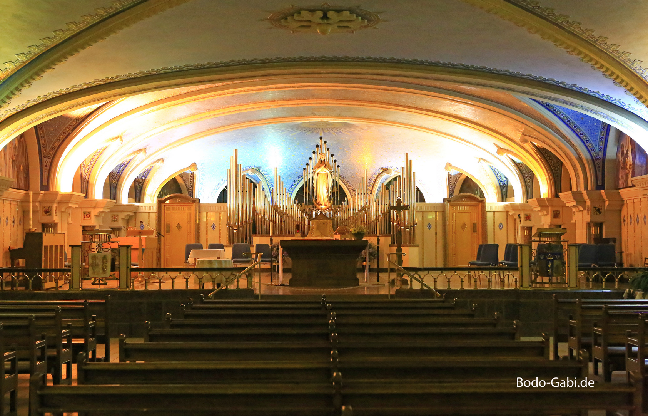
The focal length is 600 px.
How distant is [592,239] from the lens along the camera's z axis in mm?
12578

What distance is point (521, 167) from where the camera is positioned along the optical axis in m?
15.7

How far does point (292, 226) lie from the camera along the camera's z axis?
48.1 feet

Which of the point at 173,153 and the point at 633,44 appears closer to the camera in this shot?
the point at 633,44

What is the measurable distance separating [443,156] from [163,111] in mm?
7988

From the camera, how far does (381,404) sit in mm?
2750

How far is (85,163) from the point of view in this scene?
1373 cm

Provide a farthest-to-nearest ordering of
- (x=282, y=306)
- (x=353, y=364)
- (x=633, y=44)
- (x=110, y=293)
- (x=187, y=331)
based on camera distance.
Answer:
(x=110, y=293), (x=633, y=44), (x=282, y=306), (x=187, y=331), (x=353, y=364)

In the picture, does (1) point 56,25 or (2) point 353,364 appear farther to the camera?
(1) point 56,25

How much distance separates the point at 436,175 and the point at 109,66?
1158 cm

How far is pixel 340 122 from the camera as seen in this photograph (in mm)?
15203

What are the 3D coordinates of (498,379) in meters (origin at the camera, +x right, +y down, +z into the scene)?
(0.96, 0.95, 3.28)

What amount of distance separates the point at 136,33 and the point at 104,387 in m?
5.47

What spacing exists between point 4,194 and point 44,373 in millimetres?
8969

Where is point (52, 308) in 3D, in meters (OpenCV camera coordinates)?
(-2.49, 0.92, 5.46)

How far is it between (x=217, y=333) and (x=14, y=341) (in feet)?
5.25

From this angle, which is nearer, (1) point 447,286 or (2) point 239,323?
(2) point 239,323

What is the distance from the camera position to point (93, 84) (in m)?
8.84

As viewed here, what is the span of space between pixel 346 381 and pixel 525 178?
45.6 feet

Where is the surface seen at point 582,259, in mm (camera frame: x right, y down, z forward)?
(4820, 960, 11125)

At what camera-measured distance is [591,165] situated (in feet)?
40.5

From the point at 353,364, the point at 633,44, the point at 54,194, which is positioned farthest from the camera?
the point at 54,194

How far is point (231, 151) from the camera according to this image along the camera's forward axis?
1662 cm
